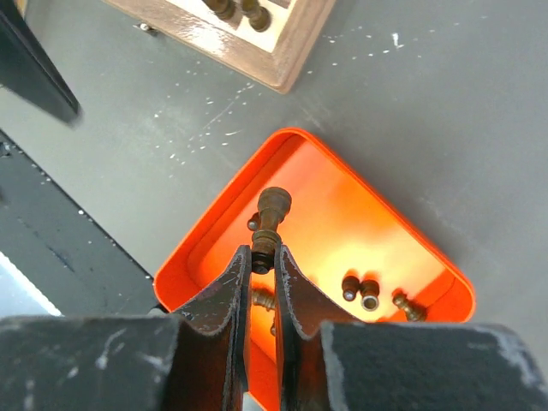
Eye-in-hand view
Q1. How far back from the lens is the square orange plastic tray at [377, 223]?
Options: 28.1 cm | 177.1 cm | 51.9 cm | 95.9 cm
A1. 28.1 cm

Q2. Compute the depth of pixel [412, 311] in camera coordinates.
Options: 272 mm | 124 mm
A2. 272 mm

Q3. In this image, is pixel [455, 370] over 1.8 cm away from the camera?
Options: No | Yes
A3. Yes

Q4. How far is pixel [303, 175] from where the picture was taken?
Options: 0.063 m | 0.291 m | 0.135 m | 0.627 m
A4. 0.291 m

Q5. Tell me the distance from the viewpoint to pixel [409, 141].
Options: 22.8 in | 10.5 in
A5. 10.5 in

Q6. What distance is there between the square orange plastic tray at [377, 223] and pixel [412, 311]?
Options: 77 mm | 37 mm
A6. 77 mm

